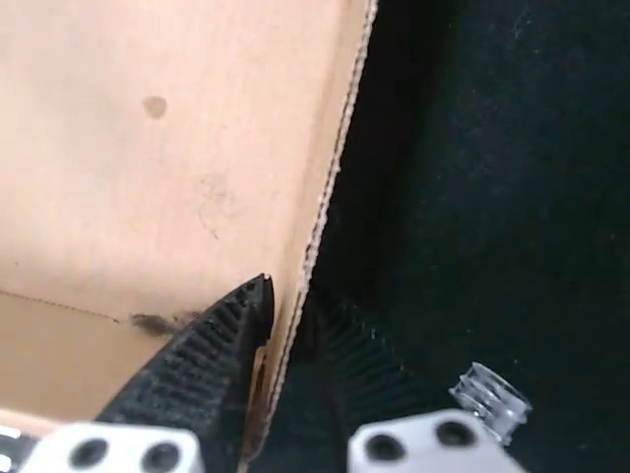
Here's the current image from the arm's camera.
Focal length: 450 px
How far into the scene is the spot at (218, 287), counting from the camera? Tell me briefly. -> Its depth is about 13.4 centimeters.
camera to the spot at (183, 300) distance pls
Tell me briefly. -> Depth: 13.5 centimeters.
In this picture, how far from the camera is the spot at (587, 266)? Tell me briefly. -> I'd estimate 13.7 centimeters.
